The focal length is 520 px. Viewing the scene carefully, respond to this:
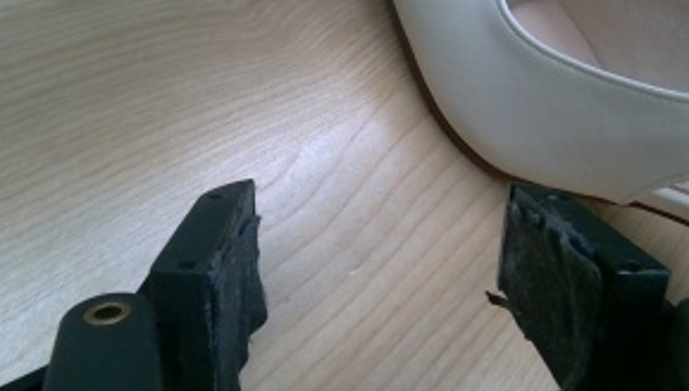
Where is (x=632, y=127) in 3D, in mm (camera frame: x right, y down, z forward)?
(69, -16, 127)

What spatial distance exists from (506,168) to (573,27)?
0.07 meters

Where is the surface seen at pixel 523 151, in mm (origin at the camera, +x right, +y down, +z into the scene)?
(51, -12, 149)

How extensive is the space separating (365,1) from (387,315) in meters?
0.11

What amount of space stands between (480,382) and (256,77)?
0.11m

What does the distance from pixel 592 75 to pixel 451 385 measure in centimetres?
8.6

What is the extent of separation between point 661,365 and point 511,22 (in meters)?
0.10

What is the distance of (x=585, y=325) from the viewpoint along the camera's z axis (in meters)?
0.08

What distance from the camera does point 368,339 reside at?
0.428 feet

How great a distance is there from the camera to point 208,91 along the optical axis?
14.3cm

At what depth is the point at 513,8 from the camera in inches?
7.77

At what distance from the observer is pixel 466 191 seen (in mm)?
162

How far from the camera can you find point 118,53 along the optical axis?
0.14 metres

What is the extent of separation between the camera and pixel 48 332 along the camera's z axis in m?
0.10

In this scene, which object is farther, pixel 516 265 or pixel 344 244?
pixel 344 244

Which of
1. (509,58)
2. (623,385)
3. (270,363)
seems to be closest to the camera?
(623,385)

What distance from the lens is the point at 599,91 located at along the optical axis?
0.13m

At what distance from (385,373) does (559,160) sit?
0.07 m

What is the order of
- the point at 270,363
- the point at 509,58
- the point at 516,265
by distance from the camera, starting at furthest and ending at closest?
the point at 509,58 > the point at 270,363 > the point at 516,265

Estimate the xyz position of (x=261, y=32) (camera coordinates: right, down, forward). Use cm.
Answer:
(-2.6, -5.0, 15.8)

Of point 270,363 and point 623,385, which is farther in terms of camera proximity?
point 270,363

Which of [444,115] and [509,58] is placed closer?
[509,58]

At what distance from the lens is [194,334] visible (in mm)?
71
